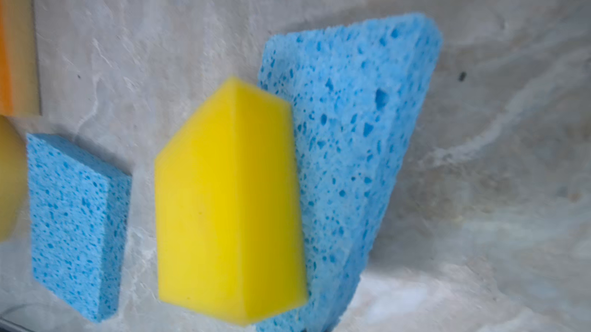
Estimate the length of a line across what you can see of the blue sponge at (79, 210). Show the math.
Actual size ≈ 12.5 cm
Endpoints: (79, 147), (79, 311)
Size in pixels = 311 − 147 = 164 px
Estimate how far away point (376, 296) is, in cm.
13.6
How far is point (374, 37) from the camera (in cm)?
7.4
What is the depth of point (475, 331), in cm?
12.4
